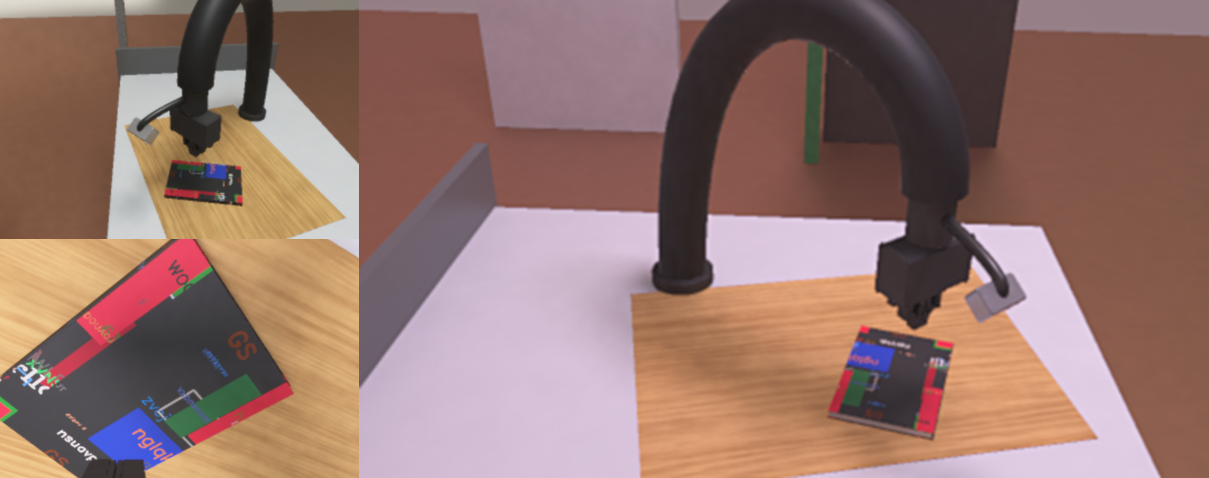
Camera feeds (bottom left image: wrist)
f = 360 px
Input: Distance of the book from the gripper fingertips (centimetres)? Round it. Answer in a sentence.
Output: The distance from the fingertips to the book is 10 cm.
